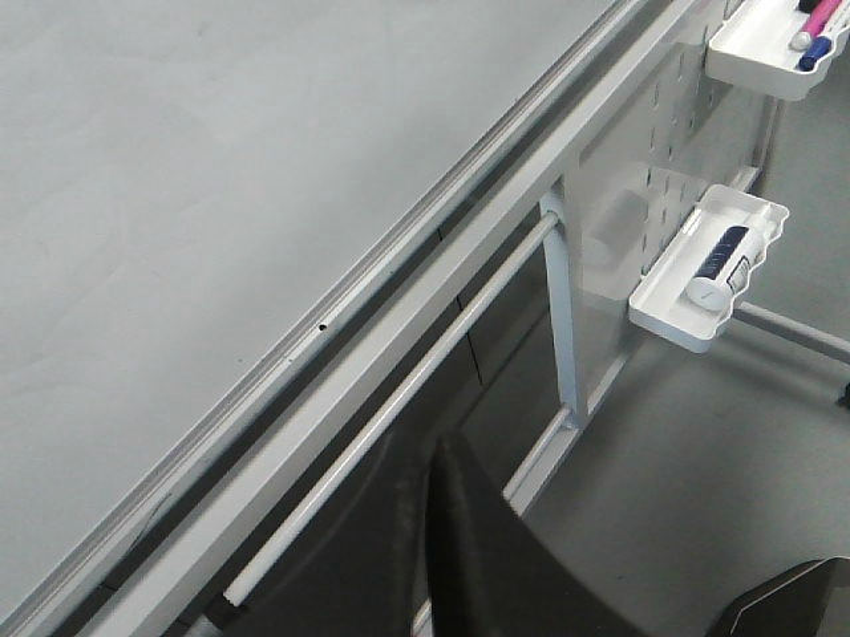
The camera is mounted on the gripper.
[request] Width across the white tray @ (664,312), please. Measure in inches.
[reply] Approximately 3.6 in.
